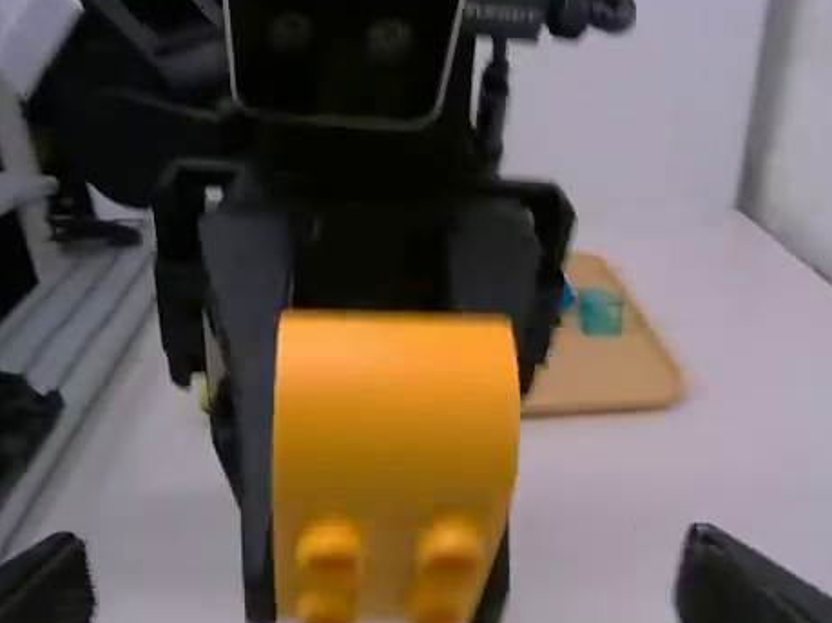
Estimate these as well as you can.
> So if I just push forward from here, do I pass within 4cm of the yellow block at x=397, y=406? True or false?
true
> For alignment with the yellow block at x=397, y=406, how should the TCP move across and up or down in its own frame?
0.2cm right, 2.0cm up
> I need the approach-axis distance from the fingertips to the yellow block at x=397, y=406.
0.8cm
